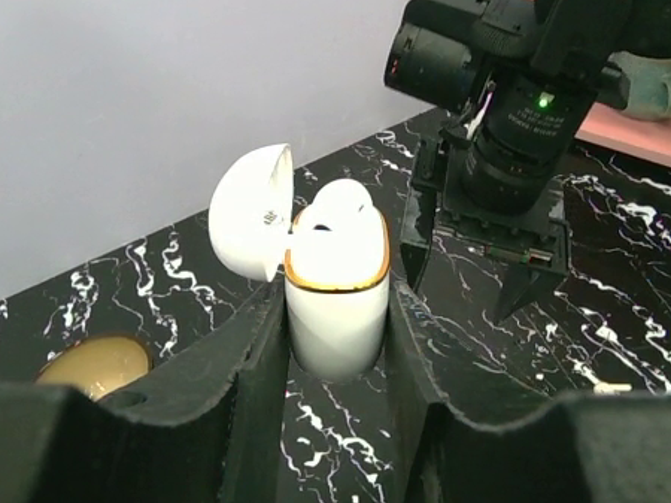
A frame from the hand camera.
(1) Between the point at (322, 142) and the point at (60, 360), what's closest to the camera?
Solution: point at (60, 360)
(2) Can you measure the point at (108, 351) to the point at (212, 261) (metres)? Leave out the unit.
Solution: 0.183
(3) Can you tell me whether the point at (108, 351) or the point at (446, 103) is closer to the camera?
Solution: point at (446, 103)
